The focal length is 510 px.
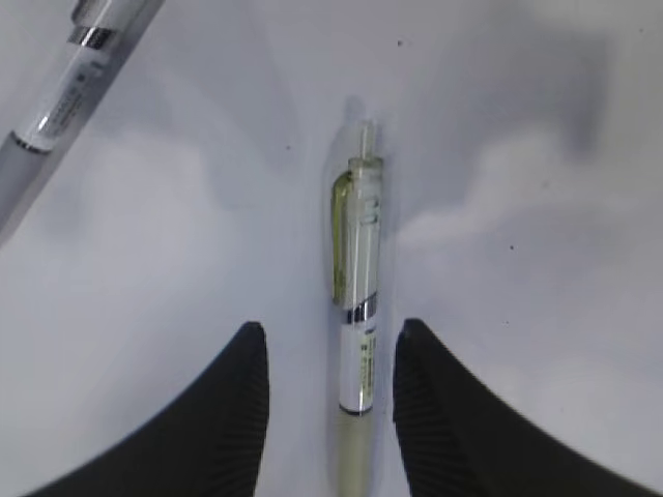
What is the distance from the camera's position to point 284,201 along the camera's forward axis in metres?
0.161

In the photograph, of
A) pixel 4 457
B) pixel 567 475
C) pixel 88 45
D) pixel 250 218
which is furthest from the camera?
pixel 4 457

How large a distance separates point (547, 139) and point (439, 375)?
3.79 inches

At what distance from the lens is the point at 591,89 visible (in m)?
0.152

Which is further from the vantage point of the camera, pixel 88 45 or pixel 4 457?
pixel 4 457

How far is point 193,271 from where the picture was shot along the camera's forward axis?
0.167 meters

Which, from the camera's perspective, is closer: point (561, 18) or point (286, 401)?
point (561, 18)

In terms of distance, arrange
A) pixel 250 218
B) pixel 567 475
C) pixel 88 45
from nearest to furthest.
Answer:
pixel 567 475
pixel 88 45
pixel 250 218

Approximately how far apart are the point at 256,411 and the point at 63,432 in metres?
0.123

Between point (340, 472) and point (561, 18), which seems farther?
point (340, 472)

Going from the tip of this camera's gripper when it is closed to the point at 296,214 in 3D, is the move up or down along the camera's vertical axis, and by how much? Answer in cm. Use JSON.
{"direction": "up", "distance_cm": 3.0}

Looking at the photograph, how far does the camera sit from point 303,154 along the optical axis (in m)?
0.157

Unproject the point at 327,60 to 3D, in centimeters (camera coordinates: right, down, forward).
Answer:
(-0.2, -4.9, 14.9)

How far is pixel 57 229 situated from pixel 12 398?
0.067 m

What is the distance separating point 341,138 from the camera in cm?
15.5

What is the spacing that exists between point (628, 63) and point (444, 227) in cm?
7.1

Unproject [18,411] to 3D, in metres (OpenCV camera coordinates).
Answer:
(-0.113, 0.065, 0.183)

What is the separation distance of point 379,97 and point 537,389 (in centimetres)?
11.5

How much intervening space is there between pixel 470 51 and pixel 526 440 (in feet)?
0.371

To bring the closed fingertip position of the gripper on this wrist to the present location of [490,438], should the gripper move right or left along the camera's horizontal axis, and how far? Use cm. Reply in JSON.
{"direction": "right", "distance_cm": 2.3}

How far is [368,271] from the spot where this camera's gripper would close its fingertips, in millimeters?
43

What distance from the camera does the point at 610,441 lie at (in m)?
0.186

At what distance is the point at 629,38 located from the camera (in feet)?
0.487

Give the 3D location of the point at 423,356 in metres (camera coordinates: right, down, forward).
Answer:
(0.017, 0.024, 0.097)

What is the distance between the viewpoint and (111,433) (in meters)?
0.185

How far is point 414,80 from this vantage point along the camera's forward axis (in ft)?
0.496

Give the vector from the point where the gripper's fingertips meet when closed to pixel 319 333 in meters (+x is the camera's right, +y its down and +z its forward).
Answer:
(-0.004, 0.011, 0.053)
